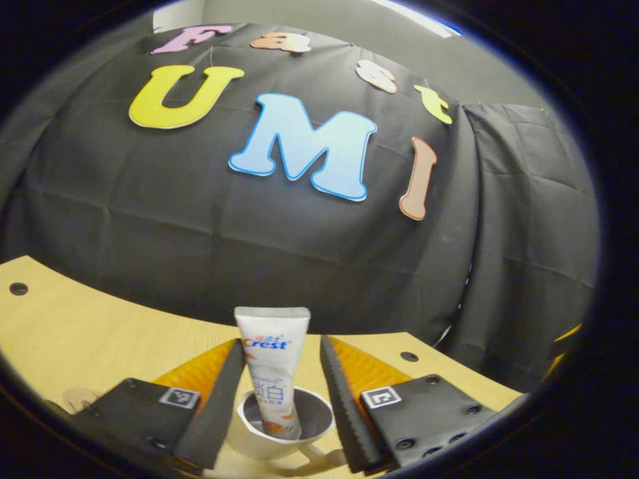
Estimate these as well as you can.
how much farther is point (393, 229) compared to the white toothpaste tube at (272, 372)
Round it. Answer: 65 centimetres
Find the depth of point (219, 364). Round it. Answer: 8 centimetres
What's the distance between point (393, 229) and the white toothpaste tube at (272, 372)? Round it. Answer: 73 centimetres
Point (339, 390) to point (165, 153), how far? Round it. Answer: 67 centimetres
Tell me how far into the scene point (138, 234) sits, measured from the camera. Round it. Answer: 43 centimetres
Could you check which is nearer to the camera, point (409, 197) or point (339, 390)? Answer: point (339, 390)
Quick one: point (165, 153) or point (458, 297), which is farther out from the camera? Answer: point (458, 297)
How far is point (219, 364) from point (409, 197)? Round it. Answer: 82 centimetres
